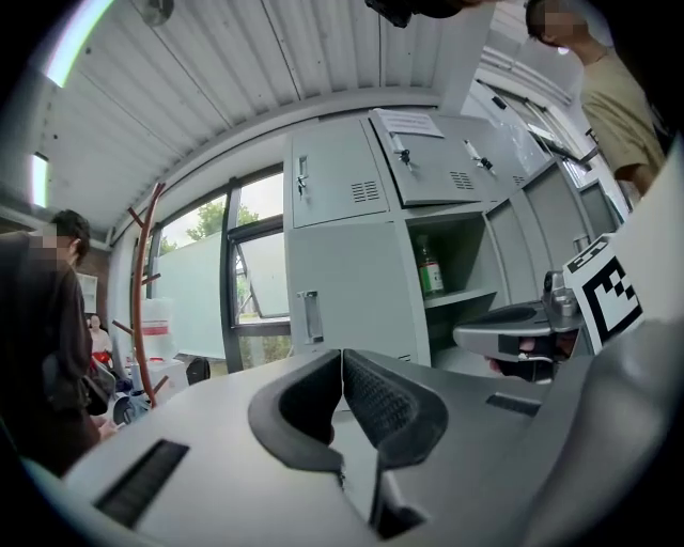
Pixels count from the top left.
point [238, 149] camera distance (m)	1.2
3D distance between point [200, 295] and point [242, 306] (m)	0.6
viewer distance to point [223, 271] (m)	1.3
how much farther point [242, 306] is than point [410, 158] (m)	1.0
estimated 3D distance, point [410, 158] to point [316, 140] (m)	0.3
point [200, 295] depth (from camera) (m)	1.4
